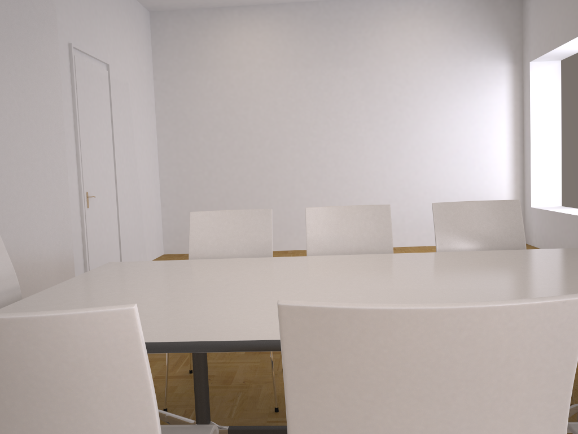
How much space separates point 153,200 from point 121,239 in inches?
51.9

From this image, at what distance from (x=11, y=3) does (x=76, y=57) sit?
125cm

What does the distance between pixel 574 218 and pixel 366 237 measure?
3.97 meters

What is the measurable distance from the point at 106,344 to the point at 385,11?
6.99m

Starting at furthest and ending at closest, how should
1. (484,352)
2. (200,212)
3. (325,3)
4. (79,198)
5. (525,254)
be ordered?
(325,3)
(79,198)
(200,212)
(525,254)
(484,352)

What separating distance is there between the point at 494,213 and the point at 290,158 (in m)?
4.62

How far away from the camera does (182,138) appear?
286 inches

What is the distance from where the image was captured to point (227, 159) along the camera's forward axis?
7239 mm

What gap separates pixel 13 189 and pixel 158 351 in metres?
2.92

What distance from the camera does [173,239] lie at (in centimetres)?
737

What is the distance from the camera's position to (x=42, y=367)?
0.82 meters

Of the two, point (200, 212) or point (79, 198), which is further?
point (79, 198)

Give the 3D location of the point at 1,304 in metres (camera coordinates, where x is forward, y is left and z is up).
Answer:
(2.01, 1.16, -0.39)

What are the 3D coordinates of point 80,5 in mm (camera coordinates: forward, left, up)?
(5089, 2115, 2037)

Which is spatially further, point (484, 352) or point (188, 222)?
point (188, 222)

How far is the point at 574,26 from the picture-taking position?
17.9 feet

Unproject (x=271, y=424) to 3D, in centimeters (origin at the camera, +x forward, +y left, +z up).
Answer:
(226, 8, -98)

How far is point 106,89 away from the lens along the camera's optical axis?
18.3 feet

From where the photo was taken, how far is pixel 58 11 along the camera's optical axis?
4.64 metres

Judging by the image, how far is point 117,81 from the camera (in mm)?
5942

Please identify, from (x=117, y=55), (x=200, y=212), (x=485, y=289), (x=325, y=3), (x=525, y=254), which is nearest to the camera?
(x=485, y=289)

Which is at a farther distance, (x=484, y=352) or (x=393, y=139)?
(x=393, y=139)

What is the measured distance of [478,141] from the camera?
698cm
